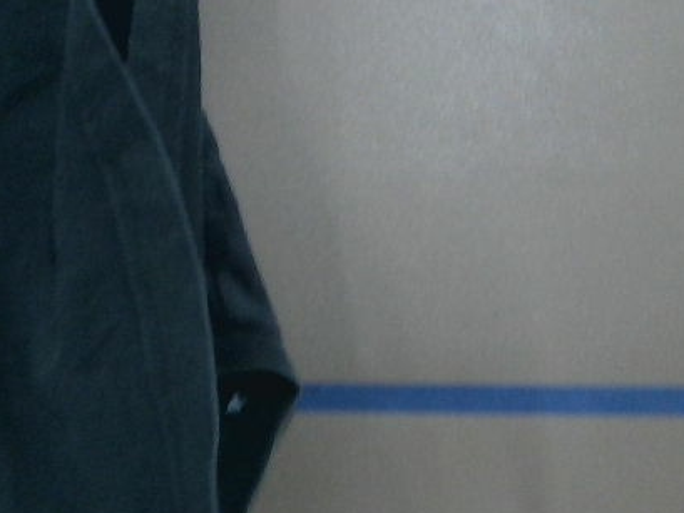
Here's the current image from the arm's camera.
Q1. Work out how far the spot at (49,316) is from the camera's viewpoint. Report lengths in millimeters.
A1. It's 240 mm away.

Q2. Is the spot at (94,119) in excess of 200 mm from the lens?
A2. Yes

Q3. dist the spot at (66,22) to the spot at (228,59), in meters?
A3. Looks like 0.058 m.

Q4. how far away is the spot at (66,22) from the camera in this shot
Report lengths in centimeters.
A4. About 26.8 cm from the camera.

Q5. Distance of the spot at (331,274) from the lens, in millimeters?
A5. It's roughly 264 mm from the lens.

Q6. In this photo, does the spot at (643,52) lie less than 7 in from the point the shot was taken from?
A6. No

